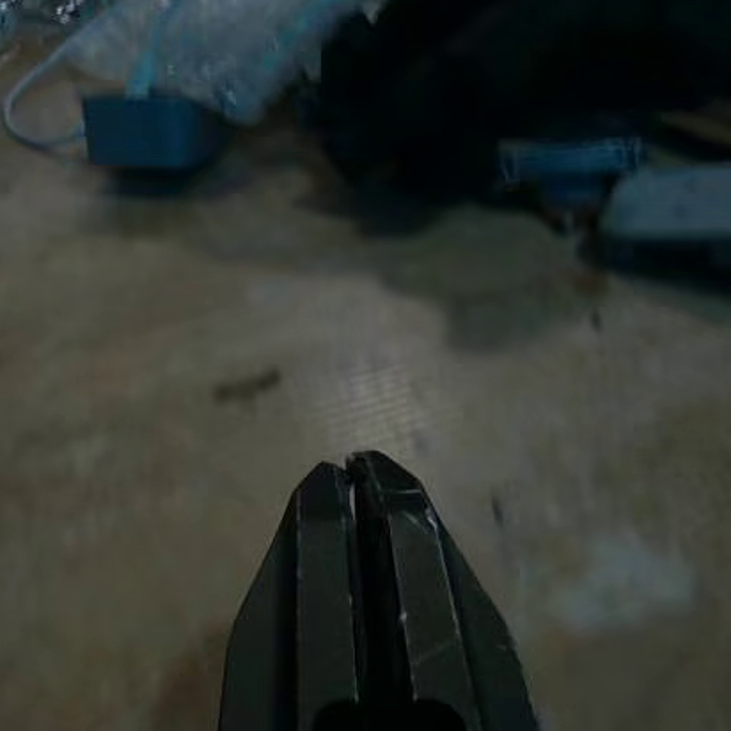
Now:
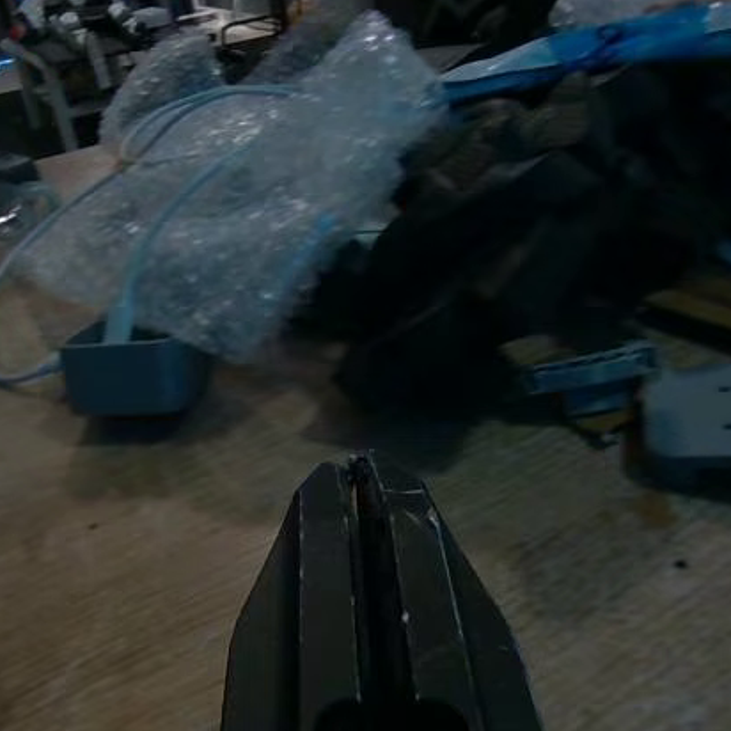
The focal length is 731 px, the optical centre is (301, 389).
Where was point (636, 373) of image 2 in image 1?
[611, 167]
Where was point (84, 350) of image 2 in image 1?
[103, 102]
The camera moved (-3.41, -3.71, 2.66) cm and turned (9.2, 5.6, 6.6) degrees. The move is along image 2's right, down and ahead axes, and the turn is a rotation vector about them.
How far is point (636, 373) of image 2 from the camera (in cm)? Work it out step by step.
Same point in image 1: (611, 167)
Lens distortion: small
Corrected for the turn = (611, 167) rotated by (-9.2, -5.6, -6.6) degrees = (501, 268)
Parallax in x = 501 − 636 = -135 px
Pixels from centre = 501 − 301 = 200 px
Depth = (focal length × move right − pixels from centre × move ahead) ÷ parallax = (731 × (-3.41) − 200 × 2.66) ÷ (-135) = (-2492.71 − 532) ÷ (-135) = -3024.71 ÷ (-135) = 22.4 cm
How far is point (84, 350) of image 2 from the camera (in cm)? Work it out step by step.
Same point in image 1: (103, 102)
Lens distortion: small
Corrected for the turn = (103, 102) rotated by (-9.2, -5.6, -6.6) degrees = (10, 251)
Parallax in y = 251 − 350 = -99 px
Pixels from centre = 251 − 389 = -138 px
Depth = (focal length × move down − pixels from centre × move ahead) ÷ parallax = (731 × (-3.71) − (-138) × 2.66) ÷ (-99) = (-2712.01 − (-367.08)) ÷ (-99) = -2344.93 ÷ (-99) = 23.7 cm
